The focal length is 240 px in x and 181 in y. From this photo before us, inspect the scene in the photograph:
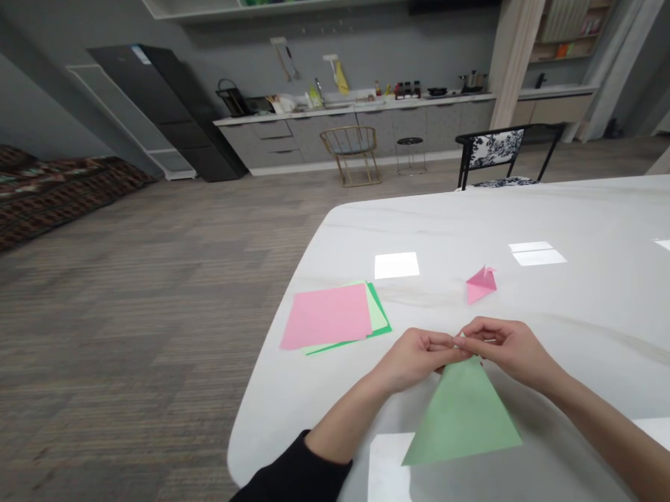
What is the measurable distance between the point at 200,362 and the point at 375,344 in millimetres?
1260

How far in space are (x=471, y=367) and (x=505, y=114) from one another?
11.266 feet

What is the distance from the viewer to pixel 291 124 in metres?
3.17

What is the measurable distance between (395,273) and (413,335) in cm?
24.7

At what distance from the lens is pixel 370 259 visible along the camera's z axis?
1.815 ft

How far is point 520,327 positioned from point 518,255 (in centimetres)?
300.6

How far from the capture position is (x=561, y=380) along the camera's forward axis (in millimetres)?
174

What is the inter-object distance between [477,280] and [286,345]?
1.216 ft

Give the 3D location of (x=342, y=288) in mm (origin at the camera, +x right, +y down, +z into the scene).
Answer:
(19, 104, 503)

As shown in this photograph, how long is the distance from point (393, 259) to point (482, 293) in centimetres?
21.8

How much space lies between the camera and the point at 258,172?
3835mm

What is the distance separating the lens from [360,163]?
265.4 centimetres

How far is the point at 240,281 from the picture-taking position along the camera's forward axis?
1.80 metres

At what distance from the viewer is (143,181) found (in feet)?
14.26

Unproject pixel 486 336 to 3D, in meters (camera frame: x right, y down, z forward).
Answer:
(0.198, 0.152, 0.266)

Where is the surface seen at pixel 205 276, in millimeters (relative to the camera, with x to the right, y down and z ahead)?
(-845, 244, 1936)

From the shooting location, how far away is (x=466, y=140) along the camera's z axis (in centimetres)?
104.7

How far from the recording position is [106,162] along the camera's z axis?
4382 millimetres
